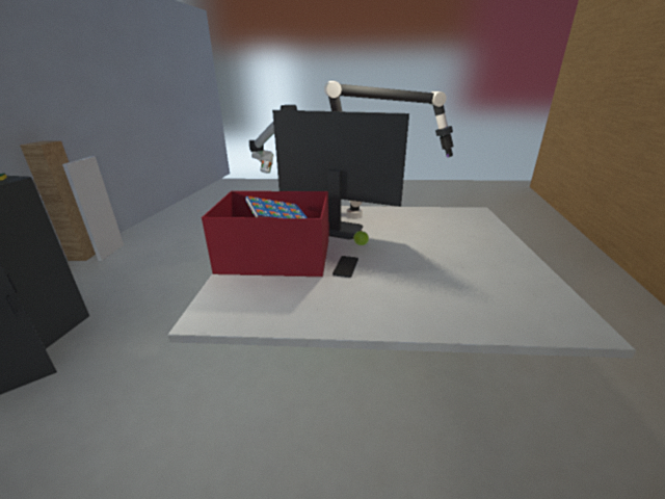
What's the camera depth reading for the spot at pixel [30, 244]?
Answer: Roughly 203 cm
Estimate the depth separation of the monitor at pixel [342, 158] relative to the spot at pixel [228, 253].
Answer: Roughly 23 cm
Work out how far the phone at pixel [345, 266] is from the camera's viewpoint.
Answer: Roughly 123 cm
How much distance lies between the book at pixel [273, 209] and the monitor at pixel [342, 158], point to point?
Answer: Roughly 39 cm
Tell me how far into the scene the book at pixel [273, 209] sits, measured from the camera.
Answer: Roughly 123 cm
